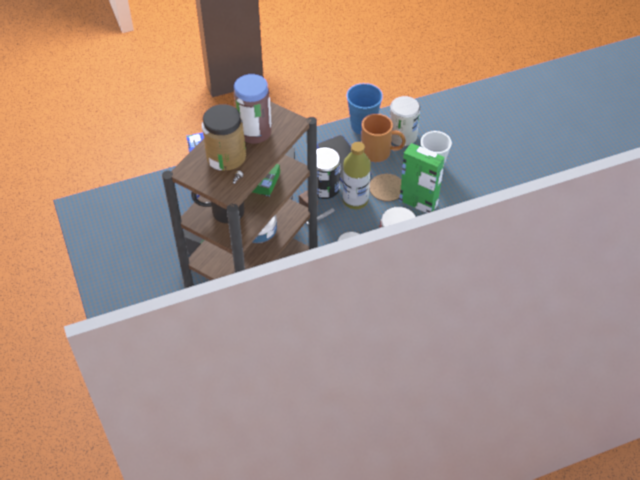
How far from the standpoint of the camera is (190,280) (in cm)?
202.2

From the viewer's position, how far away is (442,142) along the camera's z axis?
2.321 meters

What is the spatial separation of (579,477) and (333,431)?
105.8cm

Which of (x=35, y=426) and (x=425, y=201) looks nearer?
(x=425, y=201)

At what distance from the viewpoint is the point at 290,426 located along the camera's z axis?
1844 mm

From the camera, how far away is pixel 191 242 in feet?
7.019

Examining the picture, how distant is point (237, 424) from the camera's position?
175.5 cm

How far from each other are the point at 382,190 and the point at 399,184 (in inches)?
1.84

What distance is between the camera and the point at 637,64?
258.7 centimetres

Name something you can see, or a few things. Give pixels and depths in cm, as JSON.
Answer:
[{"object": "can", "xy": [328, 173], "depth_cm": 221.3}, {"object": "box", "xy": [421, 178], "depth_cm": 218.3}]

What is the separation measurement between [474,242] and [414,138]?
0.850 m

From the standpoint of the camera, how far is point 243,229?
1.861 meters

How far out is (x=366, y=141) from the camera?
2322 mm

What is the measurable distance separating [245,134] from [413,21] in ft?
7.487

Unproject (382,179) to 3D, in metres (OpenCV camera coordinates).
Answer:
(0.154, -0.149, 2.325)

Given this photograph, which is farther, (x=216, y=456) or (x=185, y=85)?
(x=185, y=85)

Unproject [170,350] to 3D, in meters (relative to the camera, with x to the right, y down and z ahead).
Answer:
(-0.236, 0.174, 1.485)

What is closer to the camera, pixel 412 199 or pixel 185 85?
pixel 412 199
